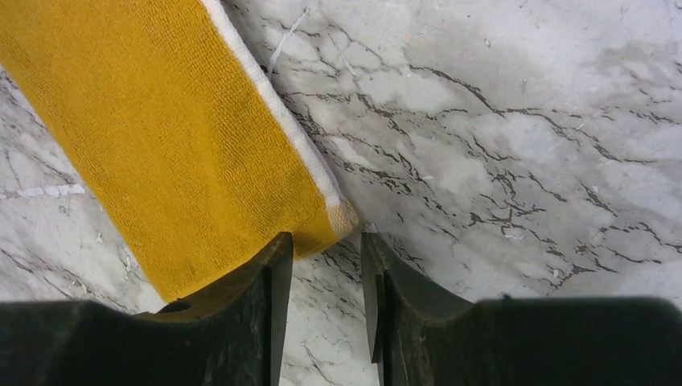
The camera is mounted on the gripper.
Can you see whether pixel <482, 24> or pixel <44, 203> is farther from the camera? -> Pixel <44, 203>
What is the distance between the camera and pixel <474, 289>? -> Approximately 145mm
Is pixel <654, 68> located more distant from the camera compared to pixel <321, 122>? (Y/N) -> N
